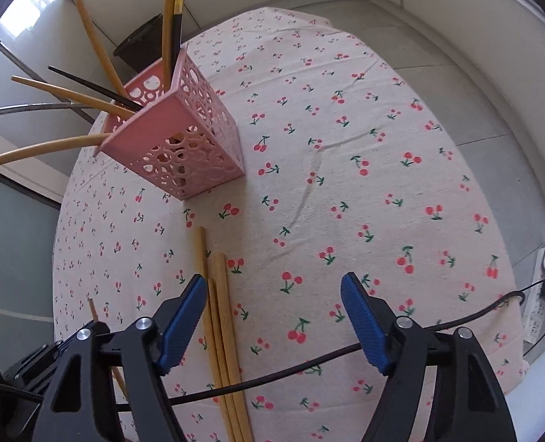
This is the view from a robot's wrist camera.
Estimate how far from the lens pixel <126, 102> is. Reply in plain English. Approximately 13.4 cm.
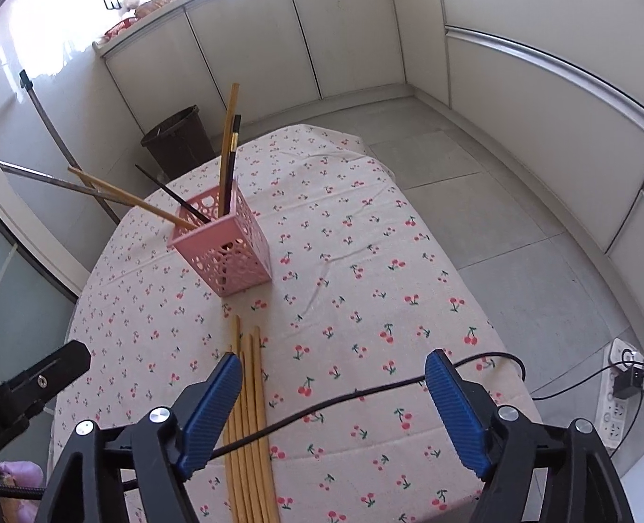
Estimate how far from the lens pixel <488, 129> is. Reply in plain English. Approximately 70.8 cm.
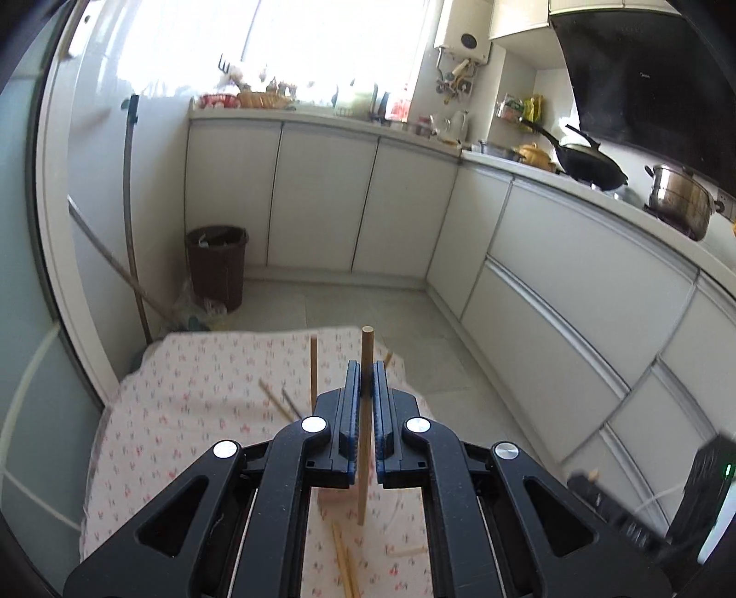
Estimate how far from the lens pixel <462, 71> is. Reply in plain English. Approximately 127.7 cm.
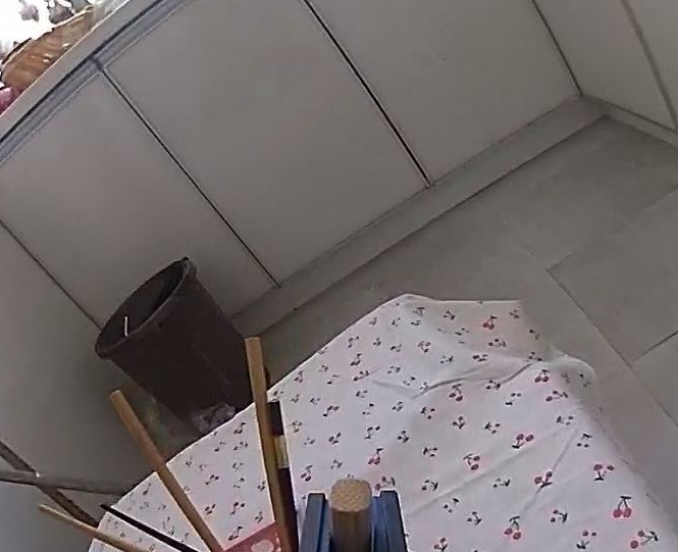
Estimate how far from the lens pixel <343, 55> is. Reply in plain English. Approximately 121.9 cm.
